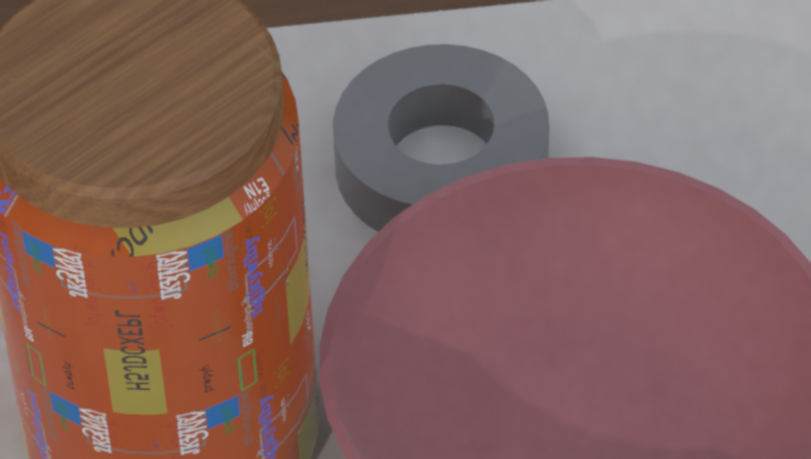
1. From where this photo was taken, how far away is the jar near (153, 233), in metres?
0.825 meters.
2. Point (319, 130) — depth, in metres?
1.026 meters.
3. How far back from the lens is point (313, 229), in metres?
1.001 meters.
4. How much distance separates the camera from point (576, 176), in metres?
0.970 meters.
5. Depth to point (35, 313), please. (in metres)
0.858 meters.
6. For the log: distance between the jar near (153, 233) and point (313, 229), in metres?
0.180 meters.
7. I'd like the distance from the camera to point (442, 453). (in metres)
0.942 meters.
